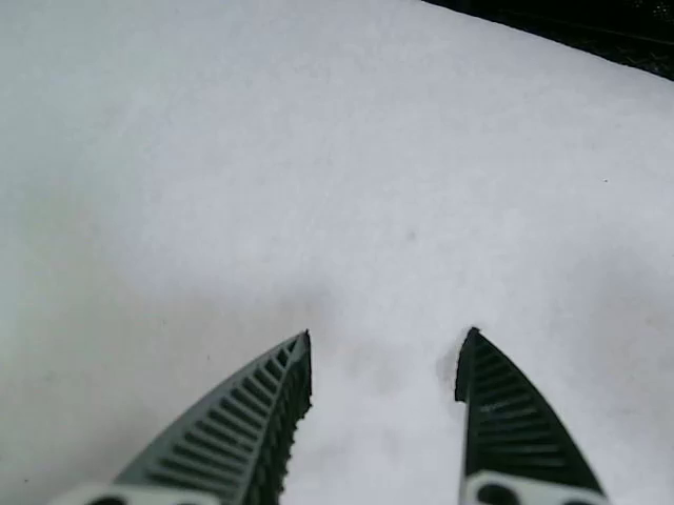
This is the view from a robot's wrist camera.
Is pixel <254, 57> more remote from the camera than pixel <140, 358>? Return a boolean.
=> True
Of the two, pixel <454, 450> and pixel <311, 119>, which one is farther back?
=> pixel <311, 119>
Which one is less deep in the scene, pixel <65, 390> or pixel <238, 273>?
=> pixel <65, 390>
